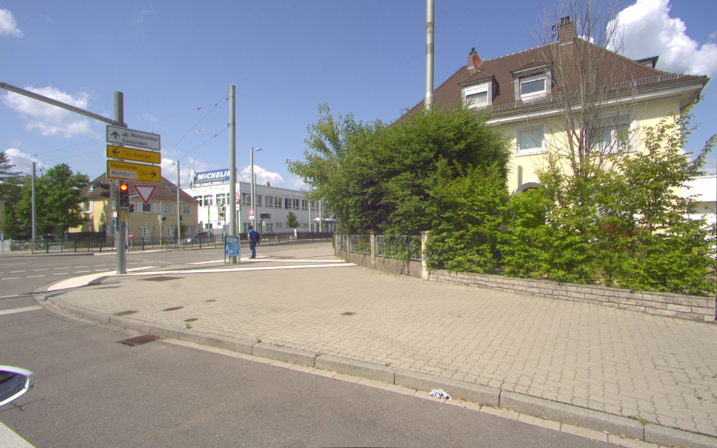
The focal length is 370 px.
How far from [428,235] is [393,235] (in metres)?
1.97

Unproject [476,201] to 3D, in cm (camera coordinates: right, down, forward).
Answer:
(269, -65, 843)

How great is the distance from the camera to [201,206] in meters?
69.8

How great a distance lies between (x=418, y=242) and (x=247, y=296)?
484cm

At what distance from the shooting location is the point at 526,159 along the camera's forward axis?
16.7 meters

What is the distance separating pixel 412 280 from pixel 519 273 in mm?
2935

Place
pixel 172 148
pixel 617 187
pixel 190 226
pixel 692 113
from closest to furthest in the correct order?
pixel 692 113, pixel 617 187, pixel 172 148, pixel 190 226

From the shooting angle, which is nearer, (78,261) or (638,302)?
(638,302)

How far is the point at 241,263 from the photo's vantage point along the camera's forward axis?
640 inches

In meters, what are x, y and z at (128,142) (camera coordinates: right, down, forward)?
(-8.31, -3.06, 13.20)

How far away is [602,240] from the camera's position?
6.49m

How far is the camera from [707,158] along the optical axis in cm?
534

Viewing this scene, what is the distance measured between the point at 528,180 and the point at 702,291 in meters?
12.3

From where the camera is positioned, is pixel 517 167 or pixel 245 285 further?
pixel 517 167

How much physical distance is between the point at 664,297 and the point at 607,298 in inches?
29.5

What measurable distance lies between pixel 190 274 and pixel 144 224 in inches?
1718

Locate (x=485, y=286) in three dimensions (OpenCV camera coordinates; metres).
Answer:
(2.74, 1.16, 7.96)

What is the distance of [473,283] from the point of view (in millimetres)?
8222

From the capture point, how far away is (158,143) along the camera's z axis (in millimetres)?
14012

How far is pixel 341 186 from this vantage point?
1355 centimetres

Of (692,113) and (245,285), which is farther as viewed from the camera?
(245,285)

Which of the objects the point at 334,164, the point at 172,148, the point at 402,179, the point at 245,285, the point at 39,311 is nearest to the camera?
the point at 39,311

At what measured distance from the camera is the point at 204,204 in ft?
227
